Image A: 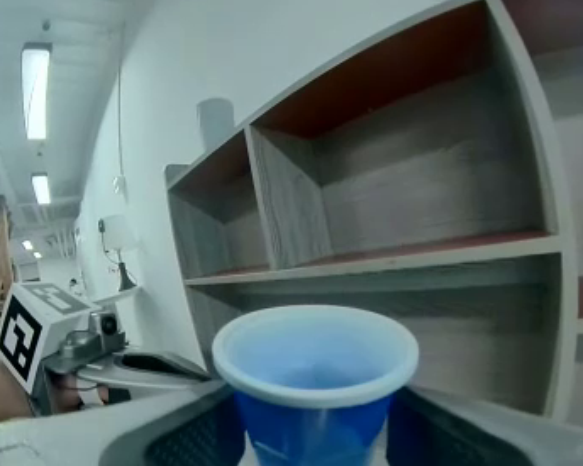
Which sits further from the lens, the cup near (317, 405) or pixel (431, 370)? pixel (431, 370)
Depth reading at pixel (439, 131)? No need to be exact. about 29 cm
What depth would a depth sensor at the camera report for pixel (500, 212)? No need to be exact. about 25 cm
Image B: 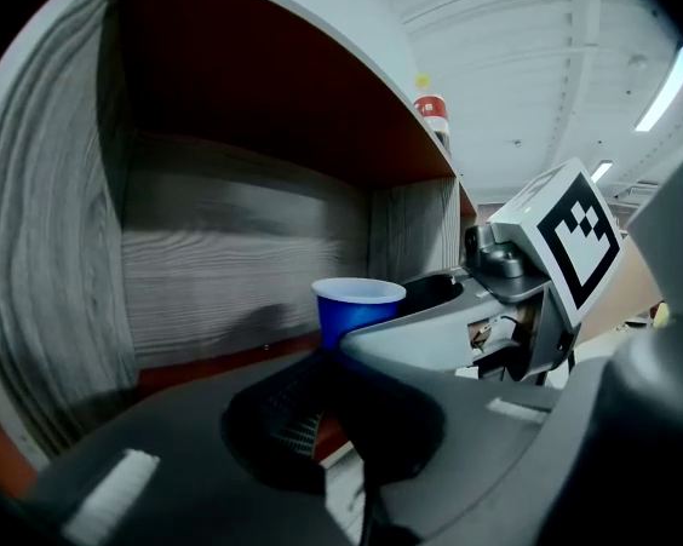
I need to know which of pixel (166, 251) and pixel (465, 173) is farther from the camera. pixel (465, 173)
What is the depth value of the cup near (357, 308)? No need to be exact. about 11 cm
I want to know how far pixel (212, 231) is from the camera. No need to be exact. about 13 cm
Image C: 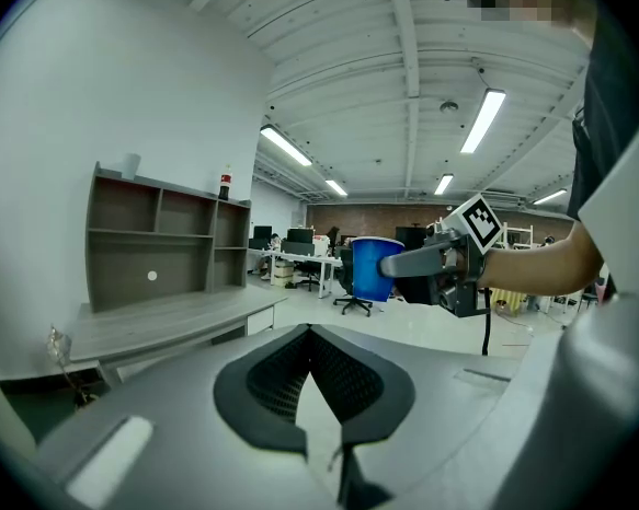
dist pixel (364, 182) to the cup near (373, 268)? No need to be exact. about 466 cm
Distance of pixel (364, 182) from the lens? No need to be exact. about 424 cm
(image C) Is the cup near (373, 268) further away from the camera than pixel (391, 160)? no
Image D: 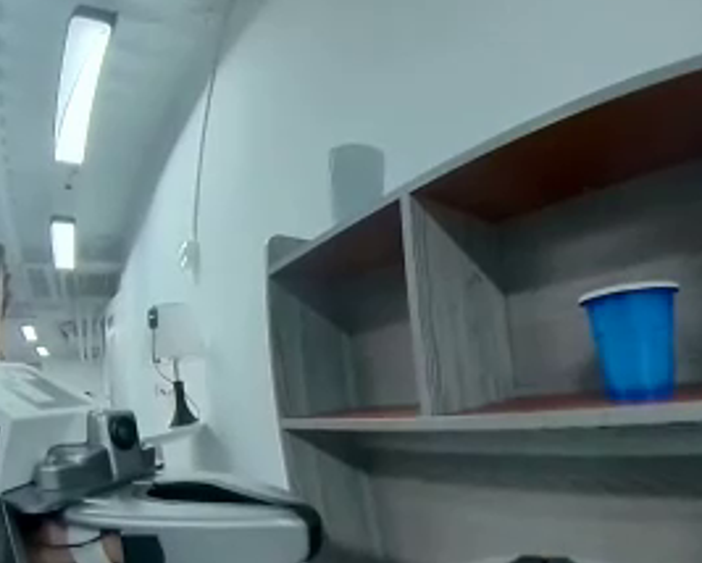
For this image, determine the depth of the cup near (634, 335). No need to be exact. about 20 cm
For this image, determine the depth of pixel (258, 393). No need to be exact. about 100 cm
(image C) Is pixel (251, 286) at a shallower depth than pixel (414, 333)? yes
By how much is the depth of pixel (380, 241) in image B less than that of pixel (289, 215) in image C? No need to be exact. 475 cm
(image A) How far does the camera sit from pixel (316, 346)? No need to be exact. about 10 cm
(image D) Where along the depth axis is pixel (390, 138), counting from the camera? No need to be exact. about 64 cm
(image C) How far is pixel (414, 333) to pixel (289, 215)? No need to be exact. about 443 cm
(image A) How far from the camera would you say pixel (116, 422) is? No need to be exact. about 5 cm
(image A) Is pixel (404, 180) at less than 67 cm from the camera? yes
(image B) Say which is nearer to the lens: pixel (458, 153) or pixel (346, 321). pixel (346, 321)
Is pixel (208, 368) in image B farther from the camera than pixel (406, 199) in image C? no
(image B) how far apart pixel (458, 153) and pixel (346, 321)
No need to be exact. about 364 cm
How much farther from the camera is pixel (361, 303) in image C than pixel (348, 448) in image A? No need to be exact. 255 cm
